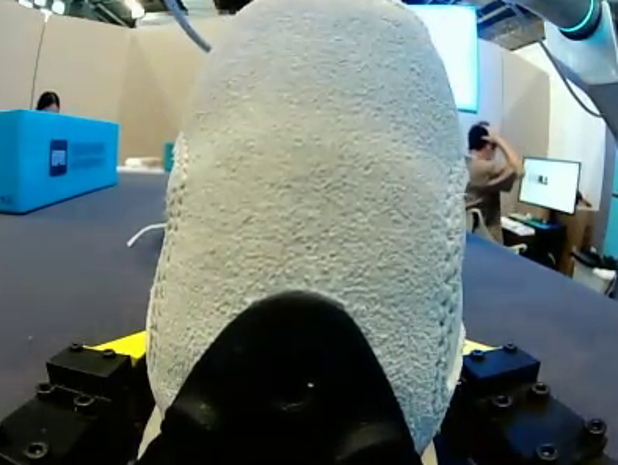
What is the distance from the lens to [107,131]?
574mm

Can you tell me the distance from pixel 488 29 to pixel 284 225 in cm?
455.5

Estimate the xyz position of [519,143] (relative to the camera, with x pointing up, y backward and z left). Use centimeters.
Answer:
(68.1, -223.9, -173.0)

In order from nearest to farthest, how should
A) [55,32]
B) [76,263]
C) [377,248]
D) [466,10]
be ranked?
1. [377,248]
2. [76,263]
3. [466,10]
4. [55,32]

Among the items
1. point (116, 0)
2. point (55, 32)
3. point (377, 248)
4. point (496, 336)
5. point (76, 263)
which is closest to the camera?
point (377, 248)

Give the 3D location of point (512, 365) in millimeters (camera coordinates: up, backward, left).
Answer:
(-35, -69, -52)

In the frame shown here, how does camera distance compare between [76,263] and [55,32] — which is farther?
[55,32]

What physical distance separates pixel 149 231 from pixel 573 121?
3.192 m

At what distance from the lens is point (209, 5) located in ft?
14.298

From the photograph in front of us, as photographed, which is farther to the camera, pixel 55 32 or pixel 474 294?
pixel 55 32

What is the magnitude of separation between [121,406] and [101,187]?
647 millimetres

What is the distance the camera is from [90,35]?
6.017ft

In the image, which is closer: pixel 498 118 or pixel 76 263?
pixel 76 263

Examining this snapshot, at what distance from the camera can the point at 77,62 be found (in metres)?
1.834

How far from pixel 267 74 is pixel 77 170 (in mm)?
576

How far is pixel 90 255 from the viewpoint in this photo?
24.0cm

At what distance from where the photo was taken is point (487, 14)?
2.967 meters

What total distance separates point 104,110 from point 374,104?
112.16 inches

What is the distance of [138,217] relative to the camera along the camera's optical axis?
392 millimetres

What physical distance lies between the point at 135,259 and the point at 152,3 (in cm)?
578.5

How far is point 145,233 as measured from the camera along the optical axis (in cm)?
32.7

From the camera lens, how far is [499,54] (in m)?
2.008

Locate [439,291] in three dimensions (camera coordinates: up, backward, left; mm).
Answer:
(-11, -56, -23)
